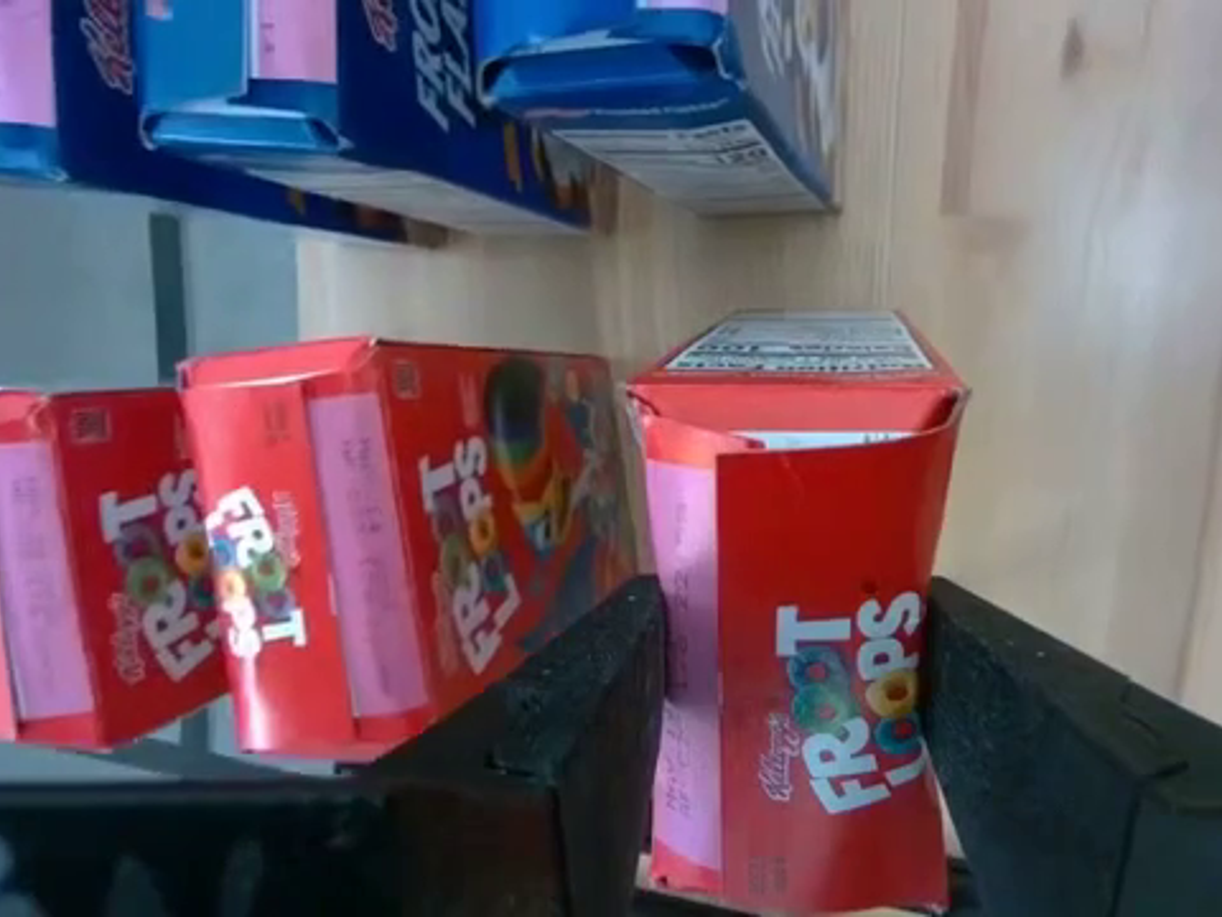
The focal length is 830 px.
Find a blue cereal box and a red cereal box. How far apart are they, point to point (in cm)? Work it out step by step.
Blue cereal box: pixel (14, 67), depth ≈ 14.4 cm
Red cereal box: pixel (54, 472), depth ≈ 15.8 cm
Offset in the image plane ≈ 7.2 cm
Depth offset = 15.8 - 14.4 = 1.4 cm
Distance = √(offset in the image plane² + depth offset²) = √(7.2² + 1.4²) = 7.3 cm
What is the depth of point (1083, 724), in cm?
6.6
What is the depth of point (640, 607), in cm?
9.4
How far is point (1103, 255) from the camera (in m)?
0.345
